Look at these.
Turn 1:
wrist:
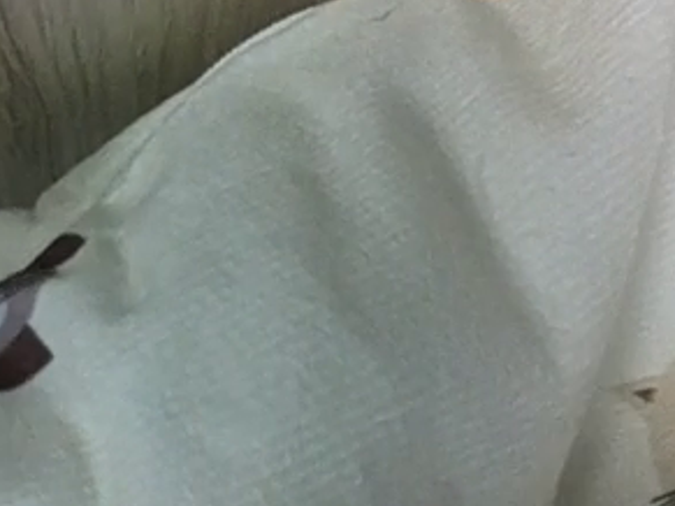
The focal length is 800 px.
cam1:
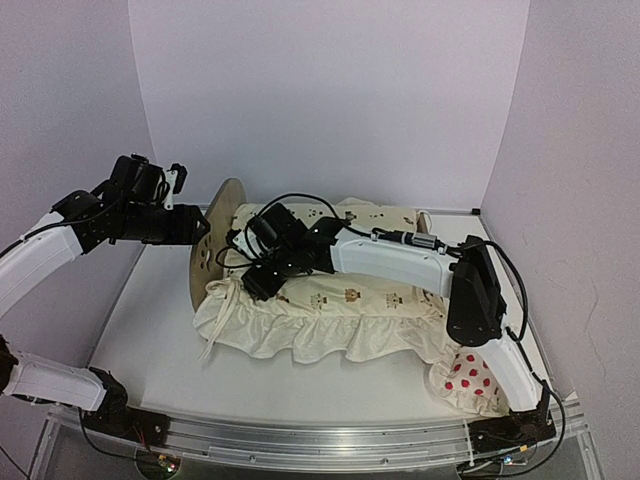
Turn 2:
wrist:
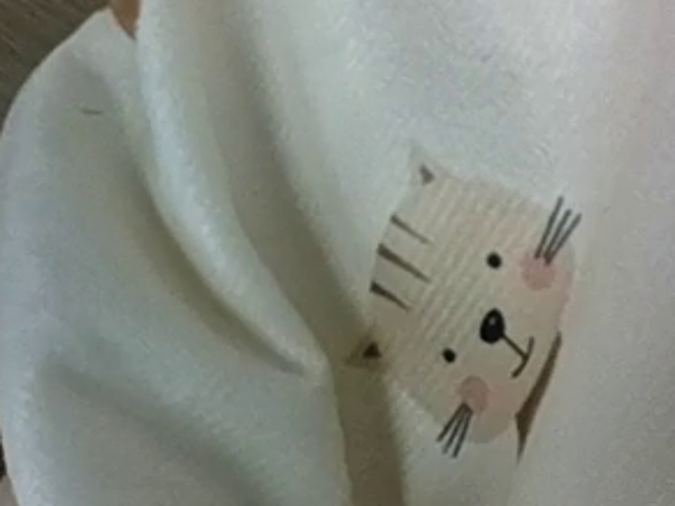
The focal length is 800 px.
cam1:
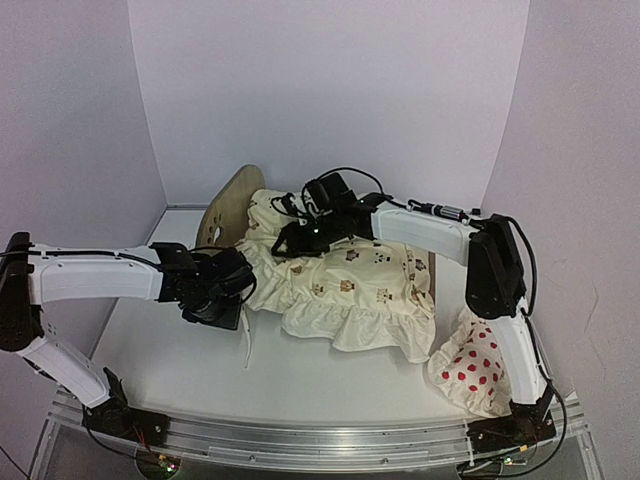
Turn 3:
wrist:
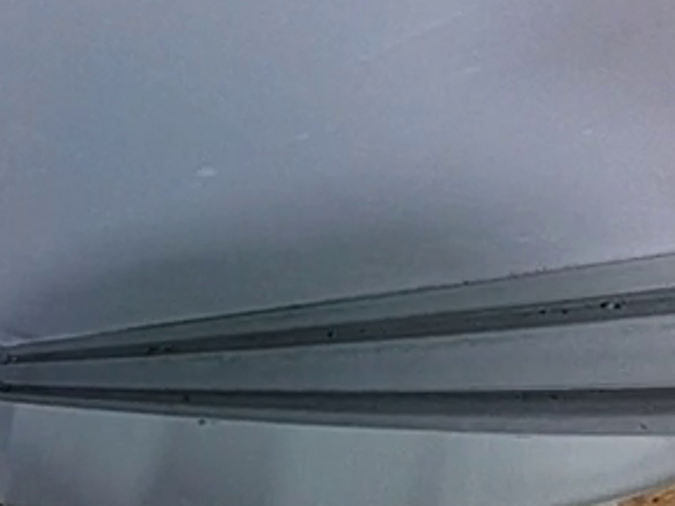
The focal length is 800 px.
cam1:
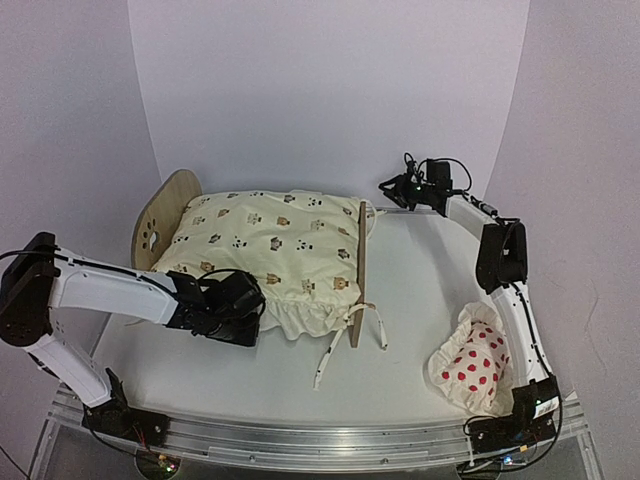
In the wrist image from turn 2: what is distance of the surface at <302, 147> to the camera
10.8 cm

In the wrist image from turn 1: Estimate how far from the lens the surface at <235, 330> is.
8.2 cm

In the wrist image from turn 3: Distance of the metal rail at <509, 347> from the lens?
26.0 cm

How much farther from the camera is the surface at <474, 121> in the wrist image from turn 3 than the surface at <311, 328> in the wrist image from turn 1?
10.2 cm

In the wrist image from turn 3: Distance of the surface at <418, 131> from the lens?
19.6 cm

